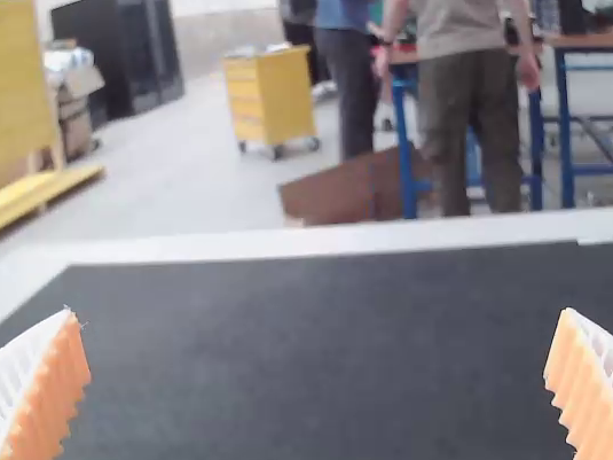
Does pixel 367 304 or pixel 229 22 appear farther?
pixel 229 22

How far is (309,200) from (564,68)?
144.4 cm

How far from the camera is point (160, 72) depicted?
305.05 inches

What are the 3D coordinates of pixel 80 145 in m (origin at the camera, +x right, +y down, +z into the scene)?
(-2.316, -0.872, 6.075)

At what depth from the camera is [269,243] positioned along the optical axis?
3.728 ft

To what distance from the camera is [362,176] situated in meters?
3.139

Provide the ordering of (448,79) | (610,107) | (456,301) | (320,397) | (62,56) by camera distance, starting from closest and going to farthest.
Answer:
(320,397)
(456,301)
(448,79)
(610,107)
(62,56)

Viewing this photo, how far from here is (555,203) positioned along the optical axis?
130.53 inches

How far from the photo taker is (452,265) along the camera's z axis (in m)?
0.929

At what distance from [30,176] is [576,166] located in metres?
4.526

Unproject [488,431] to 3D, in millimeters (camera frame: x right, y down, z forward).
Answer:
(172, 191, 549)

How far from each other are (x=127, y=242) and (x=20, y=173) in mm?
4484

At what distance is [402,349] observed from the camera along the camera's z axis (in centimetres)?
72.4

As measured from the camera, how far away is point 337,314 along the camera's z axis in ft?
2.738

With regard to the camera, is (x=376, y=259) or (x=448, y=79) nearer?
(x=376, y=259)

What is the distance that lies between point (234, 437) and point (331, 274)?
402 millimetres

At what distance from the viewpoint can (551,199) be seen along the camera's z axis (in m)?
3.392

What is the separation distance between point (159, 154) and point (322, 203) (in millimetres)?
3156

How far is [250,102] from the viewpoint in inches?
193.77

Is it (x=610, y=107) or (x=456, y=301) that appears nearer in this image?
(x=456, y=301)

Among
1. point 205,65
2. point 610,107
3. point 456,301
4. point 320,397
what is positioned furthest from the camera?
point 205,65

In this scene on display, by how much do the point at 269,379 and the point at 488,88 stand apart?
192.5cm

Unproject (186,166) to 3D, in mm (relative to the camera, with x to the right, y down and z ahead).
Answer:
(-1006, -528, 5208)
